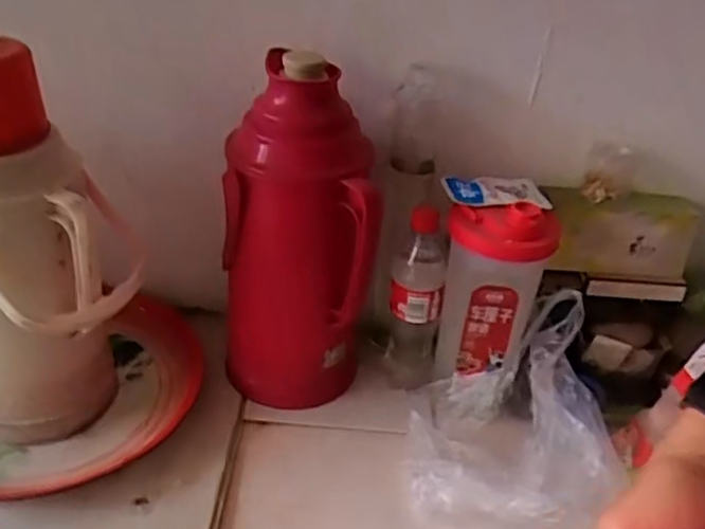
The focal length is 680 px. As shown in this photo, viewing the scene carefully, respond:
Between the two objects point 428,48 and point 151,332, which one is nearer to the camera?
point 428,48

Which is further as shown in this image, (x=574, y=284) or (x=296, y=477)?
(x=574, y=284)

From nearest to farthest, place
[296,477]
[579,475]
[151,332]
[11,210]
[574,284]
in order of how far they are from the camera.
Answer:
[11,210], [579,475], [296,477], [574,284], [151,332]

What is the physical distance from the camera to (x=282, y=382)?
2.598ft

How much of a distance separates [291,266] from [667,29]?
491mm

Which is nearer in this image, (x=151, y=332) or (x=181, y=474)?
(x=181, y=474)

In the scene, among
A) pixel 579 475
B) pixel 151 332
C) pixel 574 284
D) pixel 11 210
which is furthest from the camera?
pixel 151 332

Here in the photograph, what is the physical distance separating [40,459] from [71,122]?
36.8 cm

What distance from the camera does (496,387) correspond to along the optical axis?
2.474 ft

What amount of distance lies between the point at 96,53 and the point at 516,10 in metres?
0.419

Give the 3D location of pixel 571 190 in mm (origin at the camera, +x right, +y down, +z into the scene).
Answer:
(260, -87, 804)

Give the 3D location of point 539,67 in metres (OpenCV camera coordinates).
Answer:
(0.205, -0.216, 0.742)

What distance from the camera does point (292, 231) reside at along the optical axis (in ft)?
2.232

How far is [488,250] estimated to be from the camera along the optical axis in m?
0.674

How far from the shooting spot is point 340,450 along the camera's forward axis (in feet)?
2.494

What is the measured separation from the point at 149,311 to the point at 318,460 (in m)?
0.313

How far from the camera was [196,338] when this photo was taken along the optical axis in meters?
0.901

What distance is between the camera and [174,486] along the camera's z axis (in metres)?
0.695

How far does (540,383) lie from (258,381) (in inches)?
12.50

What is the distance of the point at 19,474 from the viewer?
67.8cm

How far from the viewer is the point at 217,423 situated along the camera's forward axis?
77.0 centimetres

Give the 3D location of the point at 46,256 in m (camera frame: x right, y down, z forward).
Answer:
(-0.285, -0.007, 0.629)

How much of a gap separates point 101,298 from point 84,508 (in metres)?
0.202
